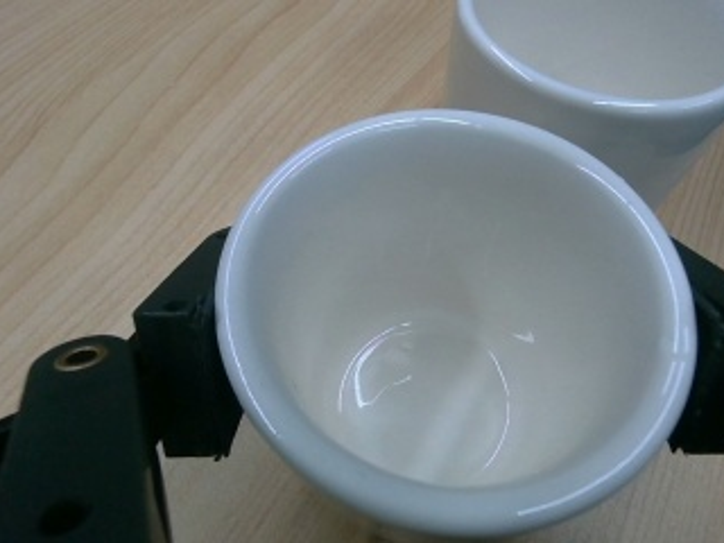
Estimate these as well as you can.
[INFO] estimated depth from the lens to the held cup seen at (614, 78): 0.124 m
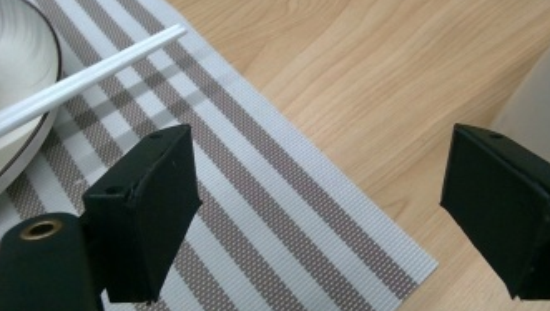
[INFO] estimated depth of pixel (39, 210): 0.187 m
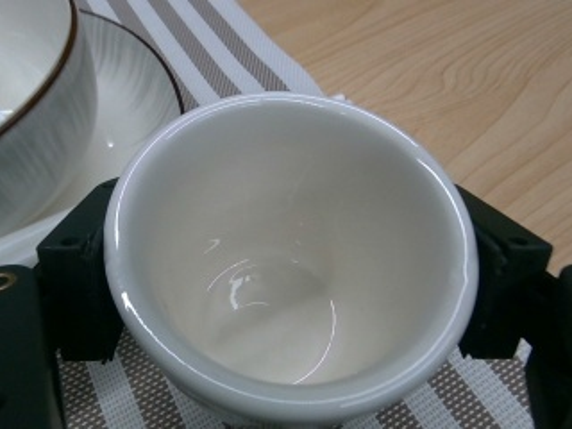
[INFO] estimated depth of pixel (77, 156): 0.126 m
